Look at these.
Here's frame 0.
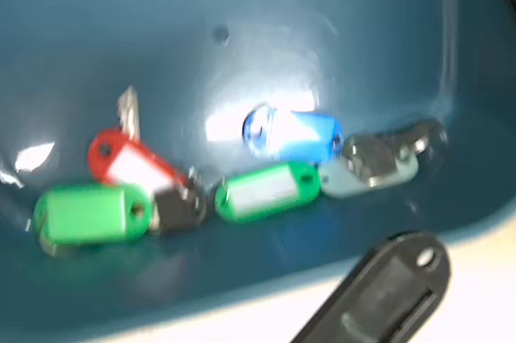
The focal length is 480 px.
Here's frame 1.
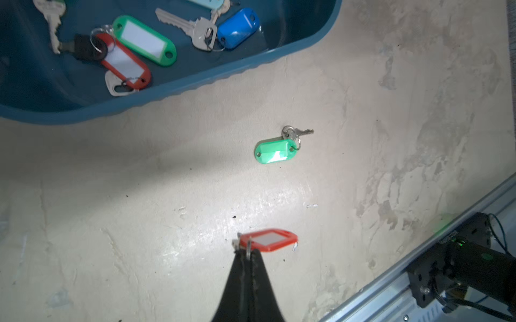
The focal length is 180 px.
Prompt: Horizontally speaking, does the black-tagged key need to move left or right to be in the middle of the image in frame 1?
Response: right

